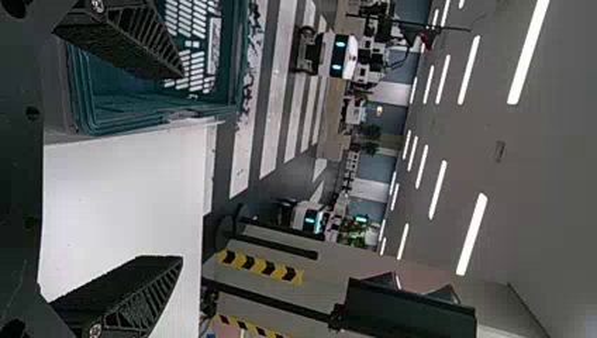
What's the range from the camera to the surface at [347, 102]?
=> roughly 29.8 feet
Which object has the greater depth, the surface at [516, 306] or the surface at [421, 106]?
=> the surface at [421, 106]
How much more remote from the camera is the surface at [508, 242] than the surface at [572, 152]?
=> roughly 2.2 feet
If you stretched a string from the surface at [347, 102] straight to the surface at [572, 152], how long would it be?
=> roughly 22.8 feet
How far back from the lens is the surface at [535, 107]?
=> roughly 10.2 feet
